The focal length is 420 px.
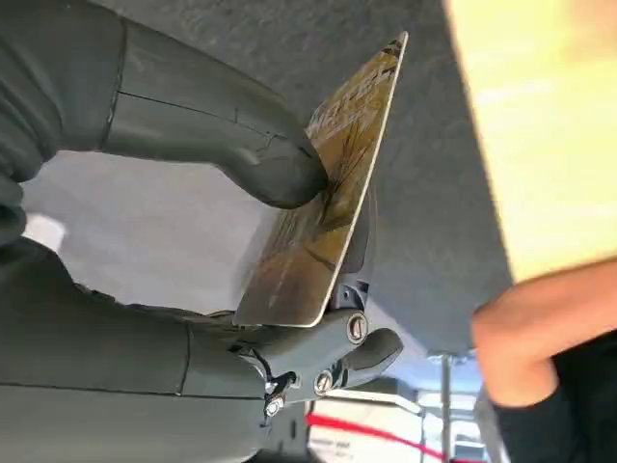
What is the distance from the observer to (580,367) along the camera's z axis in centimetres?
68.9

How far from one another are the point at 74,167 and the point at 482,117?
7.104 feet

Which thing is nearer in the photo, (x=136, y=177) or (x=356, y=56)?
(x=356, y=56)

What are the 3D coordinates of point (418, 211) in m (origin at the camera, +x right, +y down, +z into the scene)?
(0.491, -0.088, 1.856)

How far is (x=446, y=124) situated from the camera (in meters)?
1.365

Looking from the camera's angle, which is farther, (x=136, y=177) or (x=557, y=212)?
(x=136, y=177)

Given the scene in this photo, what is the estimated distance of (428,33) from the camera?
3.564 feet

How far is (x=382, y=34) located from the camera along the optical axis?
111.3 cm

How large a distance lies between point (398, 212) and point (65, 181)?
172.0 cm

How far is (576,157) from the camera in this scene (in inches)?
12.08

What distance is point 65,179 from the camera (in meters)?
2.157

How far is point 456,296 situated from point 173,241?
6.048 feet

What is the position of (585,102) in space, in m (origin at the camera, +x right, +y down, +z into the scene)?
(0.177, -0.082, 0.264)

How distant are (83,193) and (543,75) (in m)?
2.439

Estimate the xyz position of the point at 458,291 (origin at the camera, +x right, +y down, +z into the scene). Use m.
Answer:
(0.941, 0.378, 2.606)

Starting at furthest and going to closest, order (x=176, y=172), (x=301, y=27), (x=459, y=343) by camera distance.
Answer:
(x=459, y=343) > (x=176, y=172) > (x=301, y=27)

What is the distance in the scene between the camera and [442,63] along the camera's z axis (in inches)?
45.73

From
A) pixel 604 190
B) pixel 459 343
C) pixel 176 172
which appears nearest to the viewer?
pixel 604 190

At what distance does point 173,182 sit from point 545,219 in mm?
1841

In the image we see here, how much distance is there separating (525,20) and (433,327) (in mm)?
3346

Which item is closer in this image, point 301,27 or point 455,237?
point 301,27

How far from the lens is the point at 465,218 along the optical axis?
185.0 cm

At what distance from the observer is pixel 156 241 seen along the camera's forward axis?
105.49 inches
